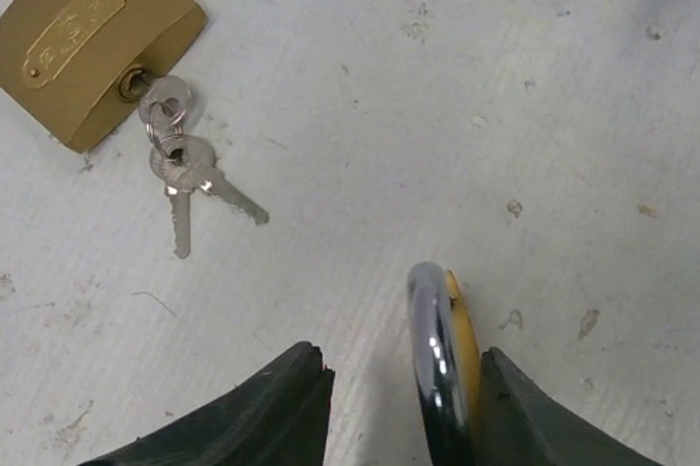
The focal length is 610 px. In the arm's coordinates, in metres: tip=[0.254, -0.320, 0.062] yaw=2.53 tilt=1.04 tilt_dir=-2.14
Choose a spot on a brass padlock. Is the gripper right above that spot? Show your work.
Brass padlock: at (95, 31)
Spot straight below the gripper: (416, 362)
Gap right in the image ≈ -0.109 m
Gap up in the image ≈ 0.110 m
Image right, in the arm's axes = (cos(yaw), sin(yaw)) = (cos(2.53), sin(2.53)) = (-0.819, 0.574)
Image up, in the arm's axes = (-sin(yaw), cos(yaw)) = (-0.574, -0.819)
Move = gap right × image right + gap up × image up = -0.109 × (-0.819, 0.574) + 0.110 × (-0.574, -0.819) = (0.026, -0.153) m
Goal = tip + move = (0.254, -0.320) + (0.026, -0.153) = (0.280, -0.473) m
Distance to move = √(0.026² + (-0.153)²) = 0.155 m
Lined up (within 0.02 m)? 0.155 ≥ 0.02, so no
